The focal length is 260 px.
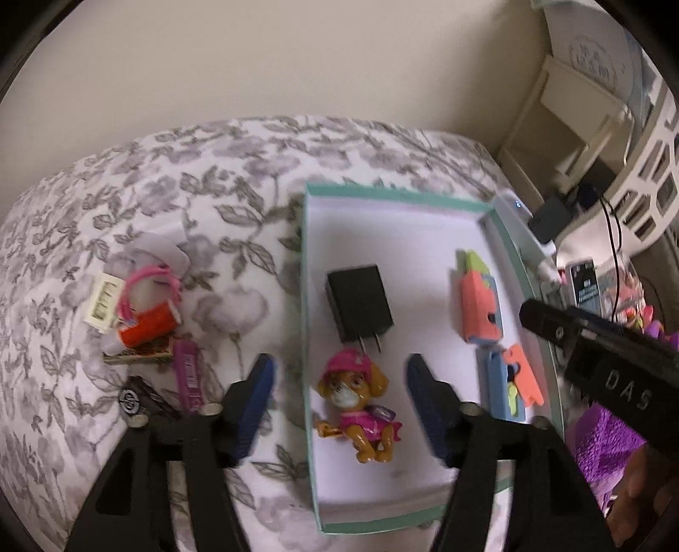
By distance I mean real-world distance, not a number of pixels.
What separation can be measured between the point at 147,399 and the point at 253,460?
0.089m

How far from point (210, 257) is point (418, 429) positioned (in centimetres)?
23.6

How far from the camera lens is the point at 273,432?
0.166 metres

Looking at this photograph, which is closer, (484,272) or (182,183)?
(484,272)

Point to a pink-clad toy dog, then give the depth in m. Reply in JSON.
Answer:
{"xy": [361, 401], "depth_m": 0.154}

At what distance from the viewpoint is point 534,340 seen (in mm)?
210

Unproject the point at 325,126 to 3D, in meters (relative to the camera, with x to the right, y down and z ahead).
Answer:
(-0.021, -0.264, 0.357)

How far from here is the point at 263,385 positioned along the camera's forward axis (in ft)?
0.305

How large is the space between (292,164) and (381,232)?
0.149 m

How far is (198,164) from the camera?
288 mm

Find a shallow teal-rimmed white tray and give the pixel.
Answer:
[307, 272]

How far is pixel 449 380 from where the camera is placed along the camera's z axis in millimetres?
195

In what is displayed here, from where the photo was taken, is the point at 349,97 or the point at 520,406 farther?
the point at 349,97

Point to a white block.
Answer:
(102,304)

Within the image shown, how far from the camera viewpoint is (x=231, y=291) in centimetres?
21.3

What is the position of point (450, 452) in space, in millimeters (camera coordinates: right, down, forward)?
(31, 45, 59)

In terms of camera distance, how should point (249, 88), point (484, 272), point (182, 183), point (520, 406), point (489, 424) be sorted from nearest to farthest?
point (489, 424), point (520, 406), point (484, 272), point (182, 183), point (249, 88)

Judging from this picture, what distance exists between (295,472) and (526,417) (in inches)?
8.53

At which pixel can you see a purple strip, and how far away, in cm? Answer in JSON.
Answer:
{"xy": [189, 374], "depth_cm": 16.5}

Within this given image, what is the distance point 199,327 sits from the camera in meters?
0.195

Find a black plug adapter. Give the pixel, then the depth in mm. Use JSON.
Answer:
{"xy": [359, 308], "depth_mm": 187}

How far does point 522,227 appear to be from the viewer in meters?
0.275
